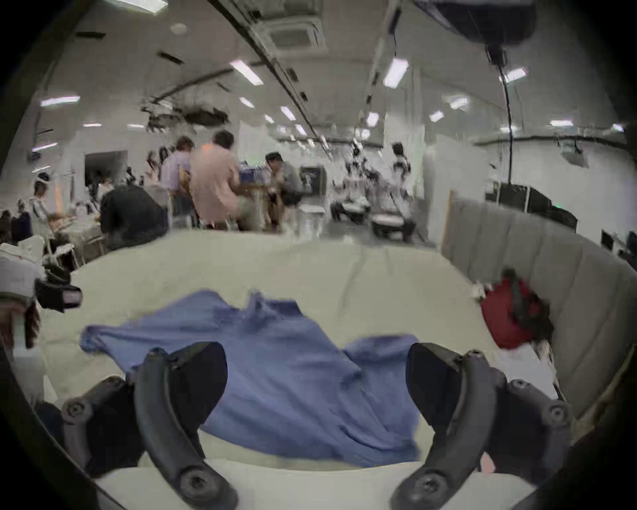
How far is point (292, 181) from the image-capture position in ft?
8.330

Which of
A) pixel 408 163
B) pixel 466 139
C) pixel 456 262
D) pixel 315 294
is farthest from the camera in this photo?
pixel 466 139

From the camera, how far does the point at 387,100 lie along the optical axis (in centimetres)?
425.3

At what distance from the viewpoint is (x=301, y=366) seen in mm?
309

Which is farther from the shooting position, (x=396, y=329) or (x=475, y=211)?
(x=475, y=211)

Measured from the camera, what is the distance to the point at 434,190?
2486mm

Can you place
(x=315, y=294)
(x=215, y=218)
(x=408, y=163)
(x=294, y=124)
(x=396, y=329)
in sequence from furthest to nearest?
(x=294, y=124) > (x=408, y=163) > (x=215, y=218) > (x=315, y=294) > (x=396, y=329)

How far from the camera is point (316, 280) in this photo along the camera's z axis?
62.7 cm

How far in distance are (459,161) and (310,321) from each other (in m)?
3.235

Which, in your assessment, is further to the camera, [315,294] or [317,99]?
[317,99]

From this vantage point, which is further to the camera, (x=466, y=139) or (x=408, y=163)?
(x=466, y=139)

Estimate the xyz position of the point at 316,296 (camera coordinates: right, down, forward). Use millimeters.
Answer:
(-7, 119, 545)

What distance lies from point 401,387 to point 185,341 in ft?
1.451

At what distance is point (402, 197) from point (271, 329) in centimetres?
295.6

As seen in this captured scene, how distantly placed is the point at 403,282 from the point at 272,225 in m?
2.453

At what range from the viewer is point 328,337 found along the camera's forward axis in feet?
1.307

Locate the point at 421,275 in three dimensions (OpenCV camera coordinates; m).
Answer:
(0.424, 0.081, 0.703)

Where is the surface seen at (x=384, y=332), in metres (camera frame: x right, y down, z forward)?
(0.159, 0.187, 0.414)

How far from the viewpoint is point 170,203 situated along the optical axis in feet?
4.439

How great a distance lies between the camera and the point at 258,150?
6439 mm

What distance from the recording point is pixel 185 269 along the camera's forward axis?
2.002ft

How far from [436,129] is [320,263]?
7218 mm

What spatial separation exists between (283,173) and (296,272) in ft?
7.104
